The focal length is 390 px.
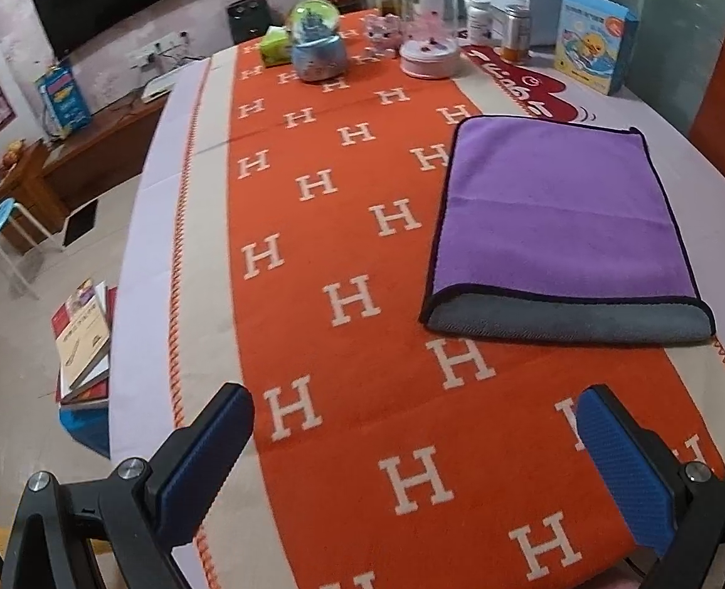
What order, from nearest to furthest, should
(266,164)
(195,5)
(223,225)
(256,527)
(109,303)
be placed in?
(256,527) → (223,225) → (266,164) → (109,303) → (195,5)

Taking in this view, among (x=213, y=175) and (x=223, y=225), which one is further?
(x=213, y=175)

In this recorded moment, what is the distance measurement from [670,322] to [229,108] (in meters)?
0.73

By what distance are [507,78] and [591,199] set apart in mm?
317

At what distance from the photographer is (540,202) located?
38.5 centimetres

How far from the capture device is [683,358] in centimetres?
26.8

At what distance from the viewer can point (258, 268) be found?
40.3 cm

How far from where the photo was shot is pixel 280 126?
550mm

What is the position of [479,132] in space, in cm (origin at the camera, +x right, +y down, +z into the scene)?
(15.1, -21.6, 46.1)

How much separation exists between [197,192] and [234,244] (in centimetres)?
13.9

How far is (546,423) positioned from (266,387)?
24.0cm

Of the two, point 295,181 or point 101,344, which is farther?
point 101,344

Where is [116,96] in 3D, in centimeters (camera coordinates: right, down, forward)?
(-157.2, -117.6, 179.2)

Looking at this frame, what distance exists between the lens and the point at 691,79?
443 millimetres

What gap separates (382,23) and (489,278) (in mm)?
551

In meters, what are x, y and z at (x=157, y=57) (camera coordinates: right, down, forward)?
(-1.257, -1.344, 1.707)

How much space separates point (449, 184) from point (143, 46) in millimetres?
2262

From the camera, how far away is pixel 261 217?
1.458 ft

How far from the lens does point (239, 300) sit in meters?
0.39

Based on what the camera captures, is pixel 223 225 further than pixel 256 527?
Yes

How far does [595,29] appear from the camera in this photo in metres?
0.43

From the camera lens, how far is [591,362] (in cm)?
29.0

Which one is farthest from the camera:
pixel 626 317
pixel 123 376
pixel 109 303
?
pixel 109 303
